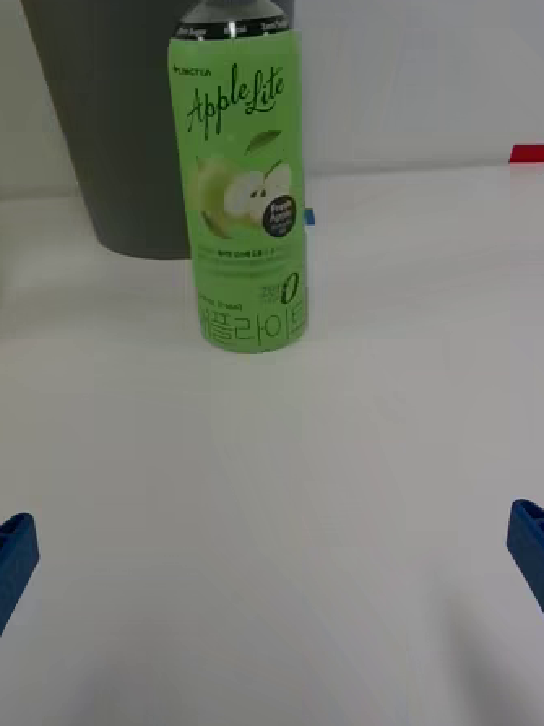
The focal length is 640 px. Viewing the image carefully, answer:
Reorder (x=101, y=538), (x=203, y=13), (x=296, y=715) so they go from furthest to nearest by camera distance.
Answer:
(x=203, y=13) → (x=101, y=538) → (x=296, y=715)

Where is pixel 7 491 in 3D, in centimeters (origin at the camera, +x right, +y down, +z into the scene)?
(-11.4, 5.5, 27.6)

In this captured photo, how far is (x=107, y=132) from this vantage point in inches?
16.38

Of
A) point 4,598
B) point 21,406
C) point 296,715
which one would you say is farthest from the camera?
point 21,406

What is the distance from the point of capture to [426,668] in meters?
0.202

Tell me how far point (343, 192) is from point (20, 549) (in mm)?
491

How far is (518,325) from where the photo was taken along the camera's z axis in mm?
369

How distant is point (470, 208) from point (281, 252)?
0.877ft

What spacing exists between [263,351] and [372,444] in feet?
0.305

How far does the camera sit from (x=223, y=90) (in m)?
0.276

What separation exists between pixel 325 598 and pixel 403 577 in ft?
0.096

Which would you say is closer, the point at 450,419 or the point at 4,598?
the point at 4,598

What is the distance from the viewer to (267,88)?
27.9 cm

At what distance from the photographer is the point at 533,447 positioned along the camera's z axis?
28.3 centimetres

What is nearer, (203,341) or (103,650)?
(103,650)

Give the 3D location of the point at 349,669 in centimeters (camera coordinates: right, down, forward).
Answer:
(2.5, 9.6, 20.2)

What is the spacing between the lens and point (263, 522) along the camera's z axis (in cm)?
25.5

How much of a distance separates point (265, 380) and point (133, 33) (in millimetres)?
224

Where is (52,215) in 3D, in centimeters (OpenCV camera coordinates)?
(-19.5, -13.2, 56.3)

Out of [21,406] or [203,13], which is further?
[21,406]

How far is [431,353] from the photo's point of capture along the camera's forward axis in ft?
1.146

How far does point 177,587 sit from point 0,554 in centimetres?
11.1

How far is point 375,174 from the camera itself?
61.3cm
